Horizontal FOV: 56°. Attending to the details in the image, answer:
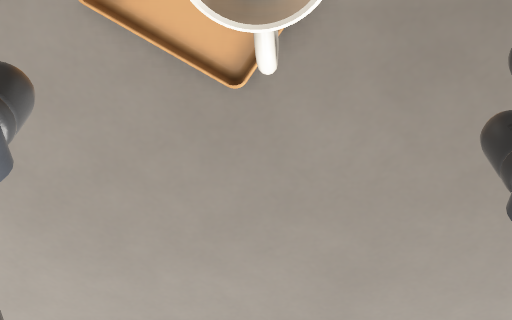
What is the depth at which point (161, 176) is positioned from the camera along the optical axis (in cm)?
42.4

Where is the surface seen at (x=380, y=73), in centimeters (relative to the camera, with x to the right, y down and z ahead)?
(9.1, -6.3, 35.3)

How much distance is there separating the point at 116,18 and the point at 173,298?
31.9 cm

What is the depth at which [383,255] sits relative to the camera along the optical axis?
468 mm

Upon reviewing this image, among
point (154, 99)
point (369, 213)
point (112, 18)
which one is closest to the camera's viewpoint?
point (112, 18)

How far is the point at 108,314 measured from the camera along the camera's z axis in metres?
0.552

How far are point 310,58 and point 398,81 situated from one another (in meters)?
0.068

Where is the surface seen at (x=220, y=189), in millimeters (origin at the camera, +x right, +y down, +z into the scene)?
(-32, 26, 429)

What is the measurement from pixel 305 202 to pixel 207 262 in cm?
12.7

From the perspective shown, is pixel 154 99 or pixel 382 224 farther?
pixel 382 224

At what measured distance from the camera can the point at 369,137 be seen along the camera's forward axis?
387mm

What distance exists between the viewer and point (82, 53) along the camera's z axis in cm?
35.7

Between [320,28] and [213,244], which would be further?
[213,244]

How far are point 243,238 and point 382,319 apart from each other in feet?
0.628

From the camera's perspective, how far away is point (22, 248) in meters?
0.492

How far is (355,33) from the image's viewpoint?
0.336 meters

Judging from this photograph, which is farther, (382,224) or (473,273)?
(473,273)

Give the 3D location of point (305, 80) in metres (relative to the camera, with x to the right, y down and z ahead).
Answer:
(0.037, -0.059, 0.360)

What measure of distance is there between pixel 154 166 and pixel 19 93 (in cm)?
29.9

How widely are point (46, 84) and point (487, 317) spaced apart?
1.606ft

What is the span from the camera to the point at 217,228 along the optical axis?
459 mm

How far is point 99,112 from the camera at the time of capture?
15.24 inches

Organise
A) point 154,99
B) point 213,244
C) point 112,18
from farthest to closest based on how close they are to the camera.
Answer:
point 213,244 > point 154,99 > point 112,18
